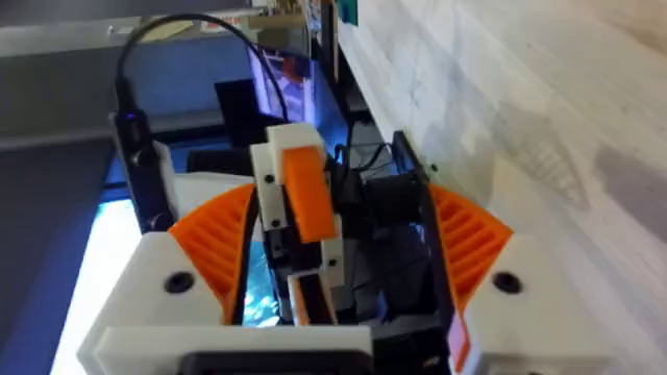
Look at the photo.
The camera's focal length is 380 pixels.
<question>If I drew a straight line from pixel <51, 81> to pixel <78, 39>, how long would it be?
A) 0.47 m
B) 0.23 m</question>
<answer>A)</answer>
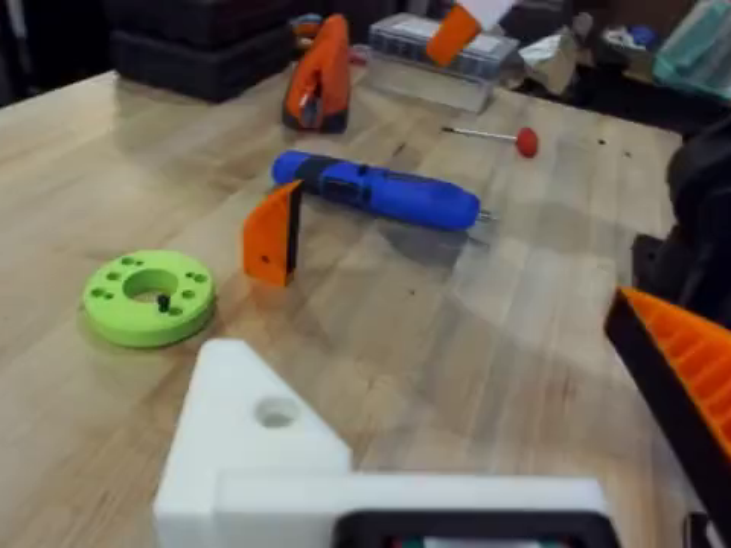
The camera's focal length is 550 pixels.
<question>If I drew a straight line from pixel <672, 289> to pixel <79, 419>, how long would it be?
A) 0.30 m
B) 0.44 m</question>
<answer>B)</answer>
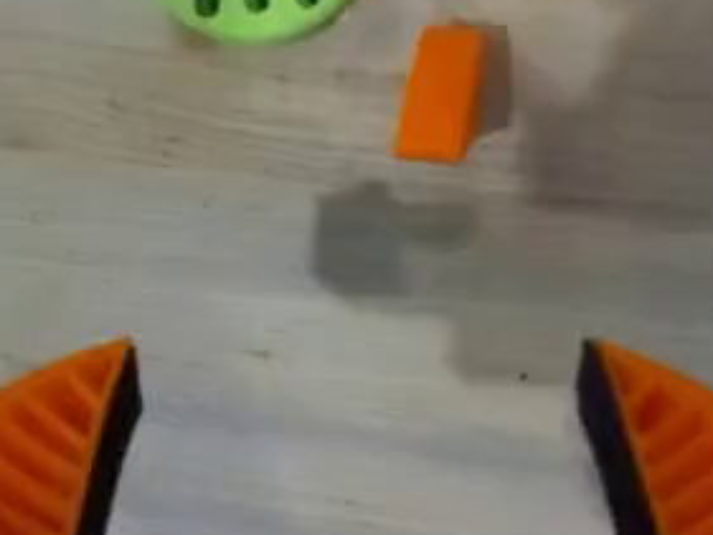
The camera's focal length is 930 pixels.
<question>If I drew a straight line from pixel <234, 29> to pixel <1, 31>, how long would it be?
A) 0.17 m
B) 0.11 m</question>
<answer>B)</answer>
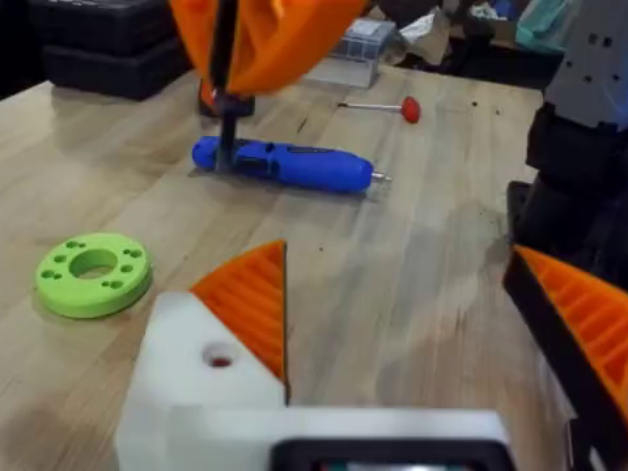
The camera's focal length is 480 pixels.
<question>If I drew a straight line from pixel <351, 245> to pixel <547, 158>, how long would it be?
A) 0.02 m
B) 0.19 m
C) 0.09 m
D) 0.04 m</question>
<answer>B)</answer>
